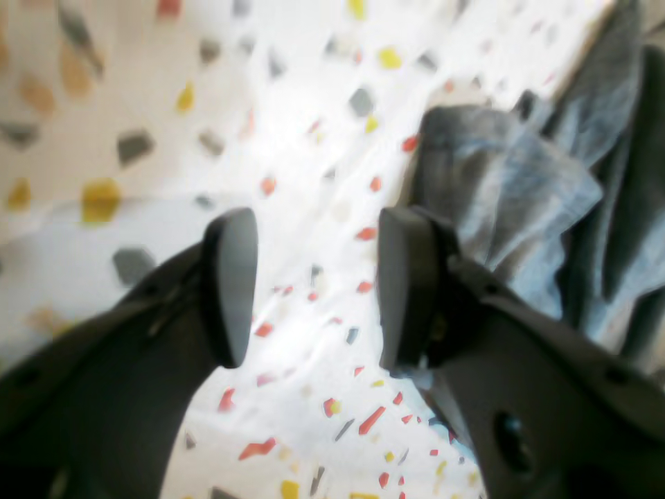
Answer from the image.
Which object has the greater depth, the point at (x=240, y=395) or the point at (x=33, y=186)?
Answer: point at (x=240, y=395)
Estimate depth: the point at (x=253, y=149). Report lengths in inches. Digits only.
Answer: 5.7
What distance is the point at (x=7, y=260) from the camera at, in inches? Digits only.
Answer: 4.4
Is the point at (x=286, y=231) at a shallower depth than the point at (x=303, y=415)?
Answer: Yes.
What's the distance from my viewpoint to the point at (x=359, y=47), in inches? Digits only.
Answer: 6.3
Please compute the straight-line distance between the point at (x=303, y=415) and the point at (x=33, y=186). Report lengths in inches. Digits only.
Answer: 5.8
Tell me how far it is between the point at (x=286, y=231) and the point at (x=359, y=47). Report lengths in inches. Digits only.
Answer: 3.3
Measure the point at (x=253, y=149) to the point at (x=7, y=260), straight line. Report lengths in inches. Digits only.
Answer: 3.4
